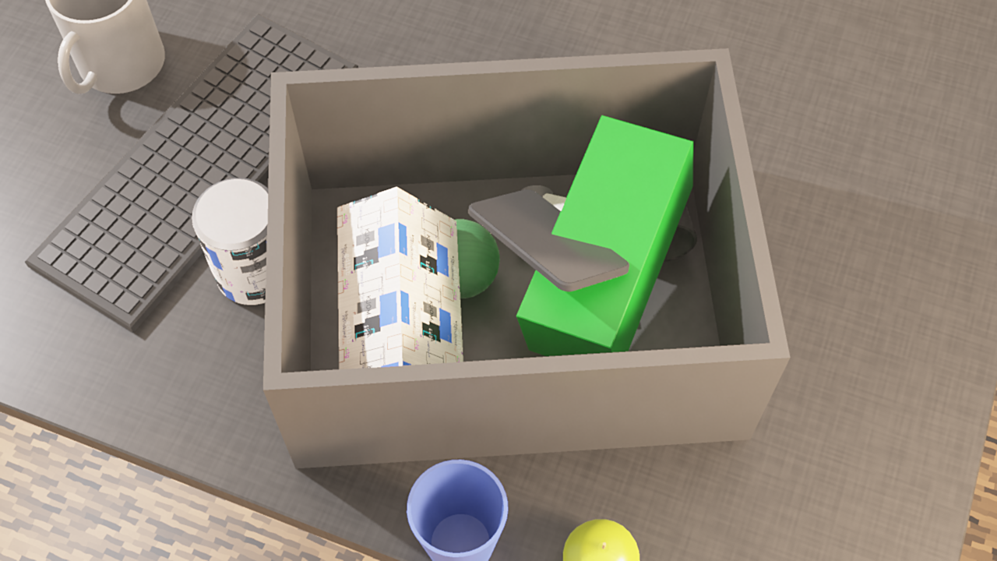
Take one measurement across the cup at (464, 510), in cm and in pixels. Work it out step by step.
True size ~ 7.9 cm
Endpoints: (407, 510), (507, 510)
Apparent size = 507 - 407 = 100 px
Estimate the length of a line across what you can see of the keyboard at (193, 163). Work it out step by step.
True size ~ 35.5 cm
Endpoints: (78, 297), (303, 37)
Apparent size = sqrt((303 - 78)**2 + (297 - 37)**2) = 344 px
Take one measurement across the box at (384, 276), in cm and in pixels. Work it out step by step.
True size ~ 10.8 cm
Endpoints: (338, 279), (458, 273)
Apparent size = sqrt((458 - 338)**2 + (279 - 273)**2) = 120 px
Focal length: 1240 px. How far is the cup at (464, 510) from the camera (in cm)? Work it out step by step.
Depth = focal length * true size / apparent size = 1240 * 7.9 / 100 = 98.0 cm
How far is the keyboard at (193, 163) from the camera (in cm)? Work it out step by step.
Depth = focal length * true size / apparent size = 1240 * 35.5 / 344 = 128.0 cm
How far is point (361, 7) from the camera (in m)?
1.33
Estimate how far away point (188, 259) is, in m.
1.16
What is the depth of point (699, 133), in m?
1.17
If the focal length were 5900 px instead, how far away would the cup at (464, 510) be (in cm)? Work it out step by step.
Depth = focal length * true size / apparent size = 5900 * 7.9 / 100 = 466.1 cm
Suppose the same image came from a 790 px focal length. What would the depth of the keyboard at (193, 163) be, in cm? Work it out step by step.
Depth = focal length * true size / apparent size = 790 * 35.5 / 344 = 81.5 cm
